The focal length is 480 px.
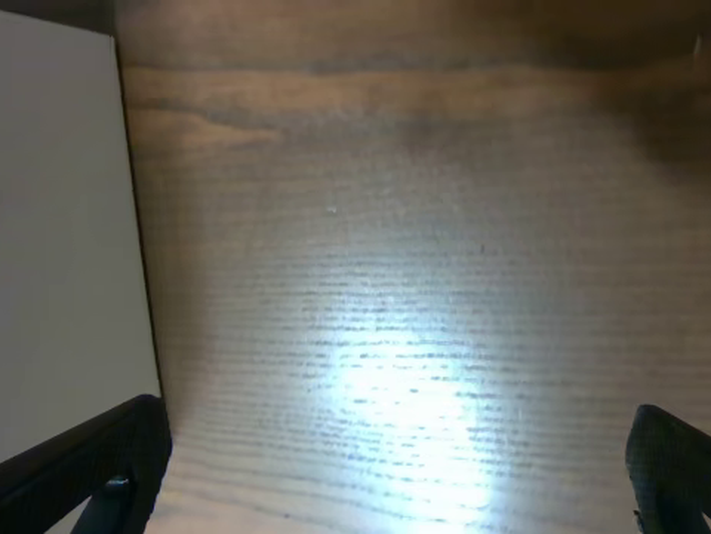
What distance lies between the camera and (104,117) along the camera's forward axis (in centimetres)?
19.5

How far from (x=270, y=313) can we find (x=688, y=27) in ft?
0.58

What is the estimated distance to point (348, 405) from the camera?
0.21m

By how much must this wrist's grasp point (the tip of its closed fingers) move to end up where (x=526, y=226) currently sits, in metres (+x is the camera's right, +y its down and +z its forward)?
(0.053, -0.049, 0.070)

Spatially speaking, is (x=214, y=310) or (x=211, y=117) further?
(x=214, y=310)

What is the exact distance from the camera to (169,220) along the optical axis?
0.679 feet

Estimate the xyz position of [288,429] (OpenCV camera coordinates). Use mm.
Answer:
(-30, 73, 218)

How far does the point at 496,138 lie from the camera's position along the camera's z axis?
16.0 centimetres

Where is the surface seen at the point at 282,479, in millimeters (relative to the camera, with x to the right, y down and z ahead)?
(-34, 99, 227)

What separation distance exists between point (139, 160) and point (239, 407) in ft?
0.38

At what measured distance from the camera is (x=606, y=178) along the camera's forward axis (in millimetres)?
153

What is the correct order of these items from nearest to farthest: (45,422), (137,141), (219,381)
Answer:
(45,422), (137,141), (219,381)

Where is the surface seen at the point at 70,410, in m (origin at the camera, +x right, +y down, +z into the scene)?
(-0.106, 0.054, 0.187)

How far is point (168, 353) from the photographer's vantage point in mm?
227

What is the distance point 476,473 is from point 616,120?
0.479 feet

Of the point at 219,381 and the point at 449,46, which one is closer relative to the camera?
the point at 449,46

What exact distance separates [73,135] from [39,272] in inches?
2.01

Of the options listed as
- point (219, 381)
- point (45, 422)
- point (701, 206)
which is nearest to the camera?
point (701, 206)

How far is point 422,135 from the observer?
6.59 inches

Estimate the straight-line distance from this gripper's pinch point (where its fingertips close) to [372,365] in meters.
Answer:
0.10

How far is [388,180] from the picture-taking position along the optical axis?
0.17m

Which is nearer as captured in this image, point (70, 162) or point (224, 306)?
point (70, 162)

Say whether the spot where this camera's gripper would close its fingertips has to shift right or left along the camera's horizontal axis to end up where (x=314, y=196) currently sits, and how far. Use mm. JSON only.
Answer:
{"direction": "left", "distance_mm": 22}

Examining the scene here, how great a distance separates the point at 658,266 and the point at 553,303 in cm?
3.7

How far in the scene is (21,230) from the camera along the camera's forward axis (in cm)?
16.7

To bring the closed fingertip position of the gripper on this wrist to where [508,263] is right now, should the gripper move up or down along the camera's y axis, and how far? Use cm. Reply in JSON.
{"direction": "up", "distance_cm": 3.6}

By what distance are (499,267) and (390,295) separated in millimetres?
43
